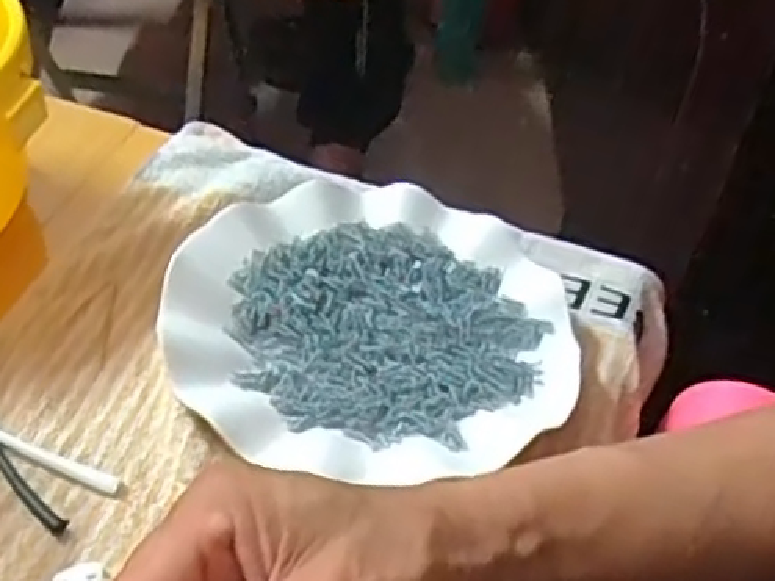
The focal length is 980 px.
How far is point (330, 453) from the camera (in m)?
0.444
